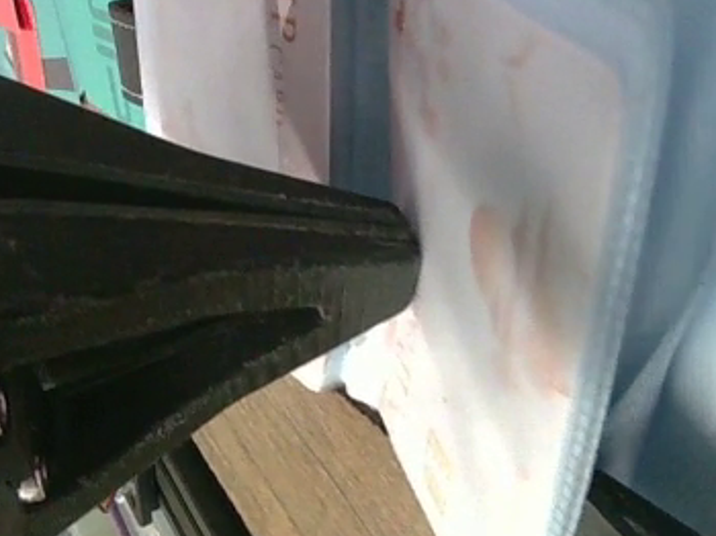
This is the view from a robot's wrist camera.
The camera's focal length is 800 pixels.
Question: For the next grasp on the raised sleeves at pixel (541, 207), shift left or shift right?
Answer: Looks like right.

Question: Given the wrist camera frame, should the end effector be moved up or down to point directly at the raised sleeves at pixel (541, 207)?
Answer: Up.

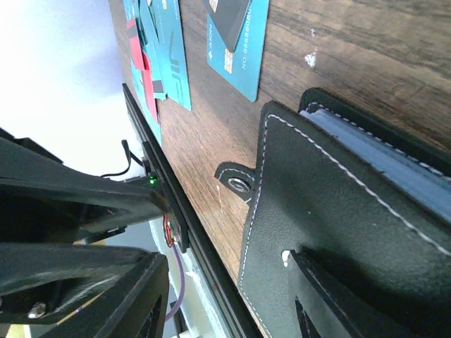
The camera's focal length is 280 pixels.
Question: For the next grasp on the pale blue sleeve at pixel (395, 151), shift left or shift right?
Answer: Looks like right.

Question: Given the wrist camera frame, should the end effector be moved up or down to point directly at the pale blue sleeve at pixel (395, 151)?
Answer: Up.

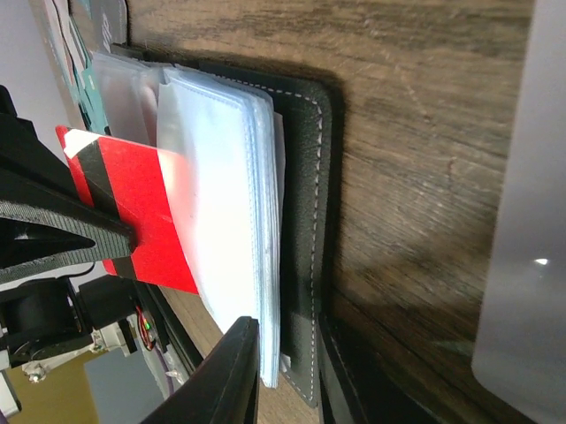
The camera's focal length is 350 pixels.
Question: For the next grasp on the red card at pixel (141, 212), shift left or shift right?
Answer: Looks like left.

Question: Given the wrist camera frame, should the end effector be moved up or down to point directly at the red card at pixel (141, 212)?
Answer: Up.

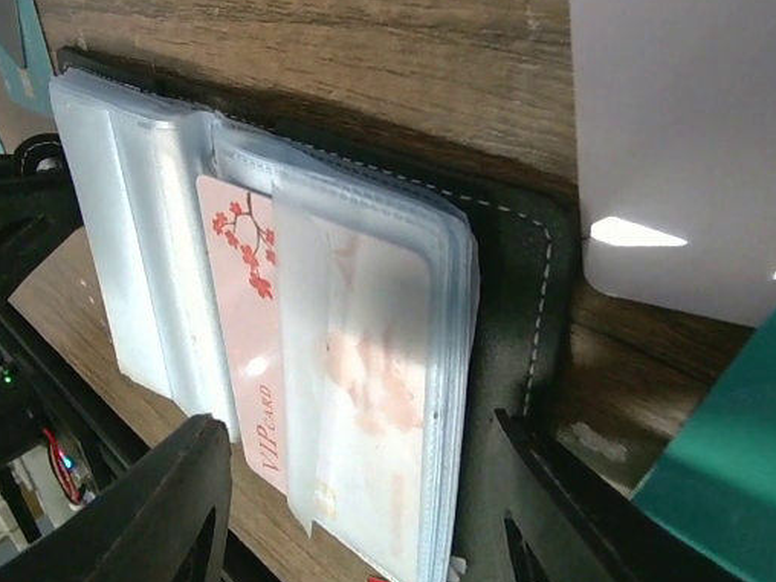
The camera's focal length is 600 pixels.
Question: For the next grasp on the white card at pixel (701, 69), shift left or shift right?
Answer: Looks like right.

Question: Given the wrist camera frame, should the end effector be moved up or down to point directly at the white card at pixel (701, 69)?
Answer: Up.

